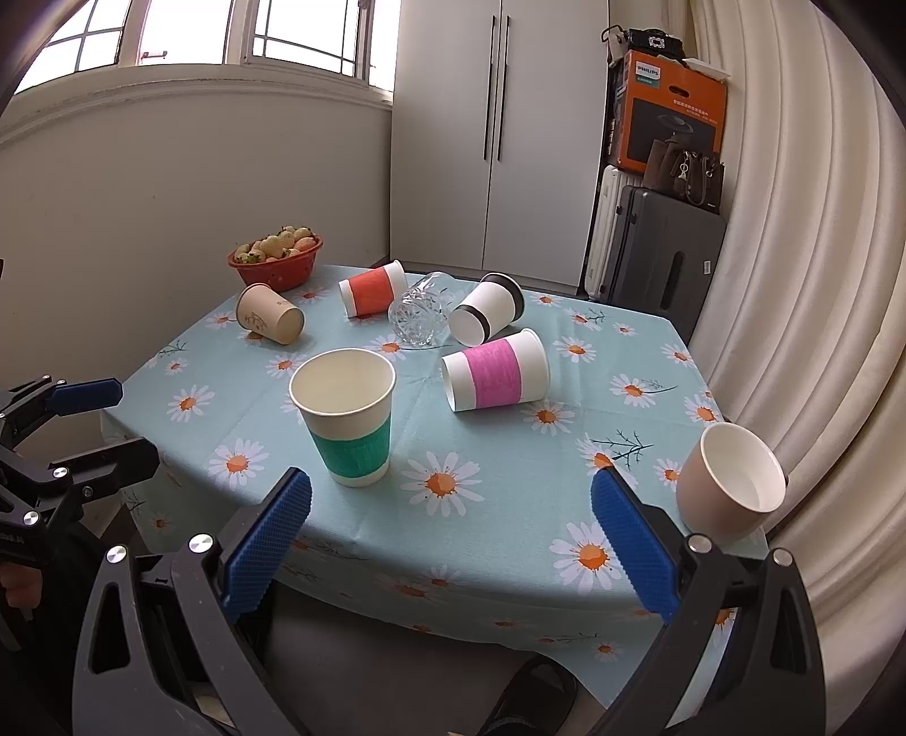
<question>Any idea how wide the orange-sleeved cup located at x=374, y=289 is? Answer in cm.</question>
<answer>Just about 6.5 cm.</answer>
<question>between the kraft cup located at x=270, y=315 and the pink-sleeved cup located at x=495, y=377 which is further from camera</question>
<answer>The kraft cup, it's more distant.</answer>
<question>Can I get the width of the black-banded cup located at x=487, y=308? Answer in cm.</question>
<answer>It measures about 6.2 cm.</answer>
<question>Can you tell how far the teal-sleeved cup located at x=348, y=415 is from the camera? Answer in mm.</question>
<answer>The teal-sleeved cup located at x=348, y=415 sits about 209 mm away.</answer>
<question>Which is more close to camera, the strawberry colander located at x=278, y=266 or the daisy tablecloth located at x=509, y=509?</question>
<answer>Closer: the daisy tablecloth</answer>
